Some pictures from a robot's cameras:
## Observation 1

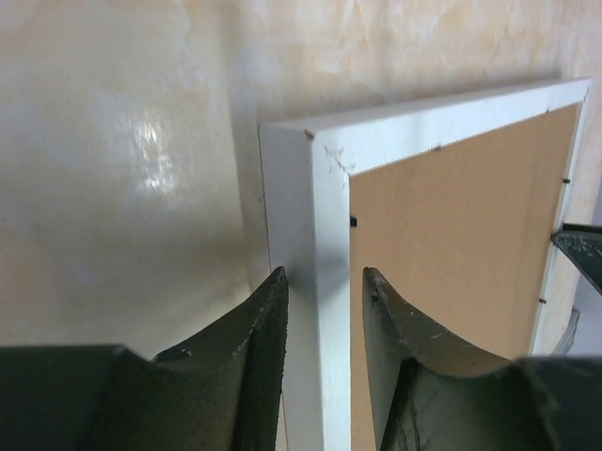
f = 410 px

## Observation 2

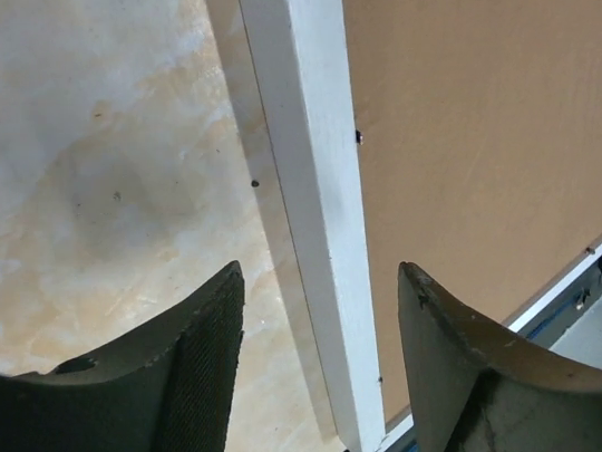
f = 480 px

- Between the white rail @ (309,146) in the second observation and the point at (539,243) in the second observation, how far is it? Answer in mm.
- Around 227 mm
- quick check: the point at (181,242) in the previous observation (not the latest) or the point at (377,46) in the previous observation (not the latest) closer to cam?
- The point at (181,242) in the previous observation (not the latest)
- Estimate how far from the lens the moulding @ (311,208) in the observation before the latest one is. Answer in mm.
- Around 131 mm
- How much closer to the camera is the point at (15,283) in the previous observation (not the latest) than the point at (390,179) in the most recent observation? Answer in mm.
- 90 mm
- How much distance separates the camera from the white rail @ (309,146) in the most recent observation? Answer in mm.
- Around 148 mm
